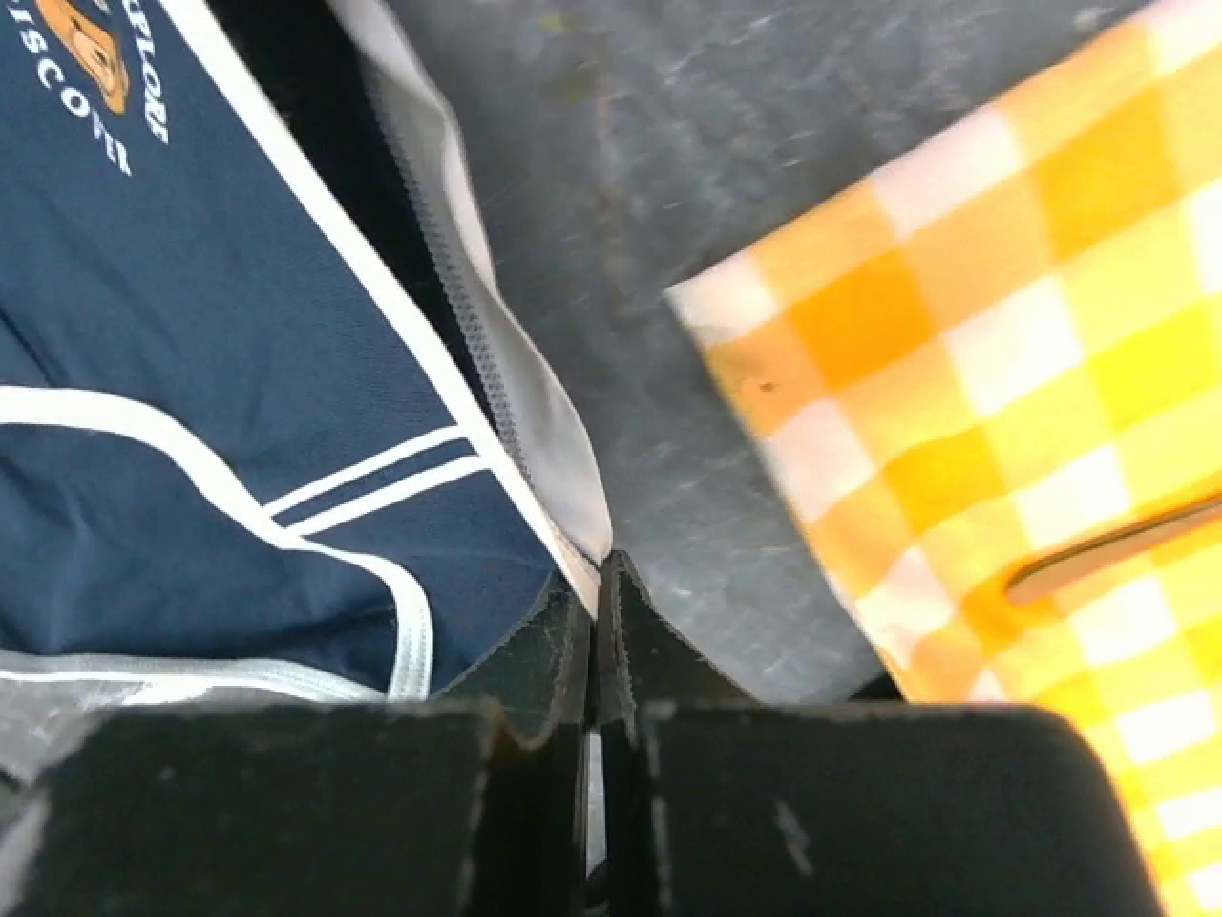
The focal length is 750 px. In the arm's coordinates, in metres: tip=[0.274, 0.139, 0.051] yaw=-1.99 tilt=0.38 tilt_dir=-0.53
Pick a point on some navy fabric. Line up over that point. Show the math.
Navy fabric: pixel (172, 281)
Going straight down, the gripper lands at: (592, 468)
Gap right in the picture ≈ -0.086 m
Gap up in the picture ≈ 0.049 m
Picture right, in the arm's axes = (cos(yaw), sin(yaw)) = (cos(-1.99), sin(-1.99)) = (-0.407, -0.913)
Picture up, in the arm's axes = (-sin(yaw), cos(yaw)) = (0.913, -0.407)
Move = gap right × picture right + gap up × picture up = -0.086 × (-0.407, -0.913) + 0.049 × (0.913, -0.407) = (0.080, 0.059) m
Goal = tip + move = (0.274, 0.139) + (0.080, 0.059) = (0.354, 0.198) m
Length of the move = √(0.080² + 0.059²) = 0.099 m
Lined up already (within 0.02 m)? 0.099 ≥ 0.02, so no
